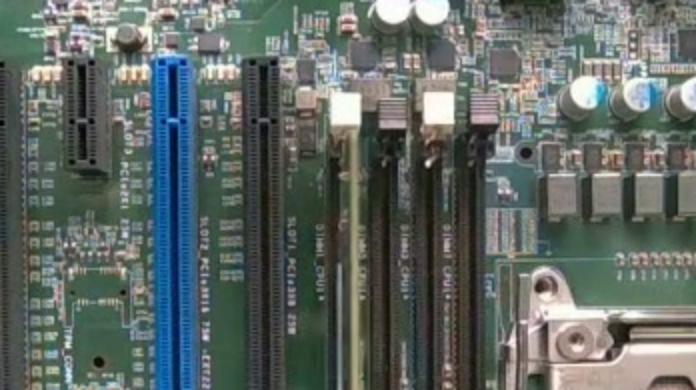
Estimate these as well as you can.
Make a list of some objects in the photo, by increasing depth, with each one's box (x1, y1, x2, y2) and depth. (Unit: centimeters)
black expansion slot: [62, 58, 112, 176]; 18.1 cm
silver cylindrical capacitor: [558, 76, 606, 122]; 18.2 cm
silver cylindrical capacitor: [608, 78, 656, 122]; 18.3 cm

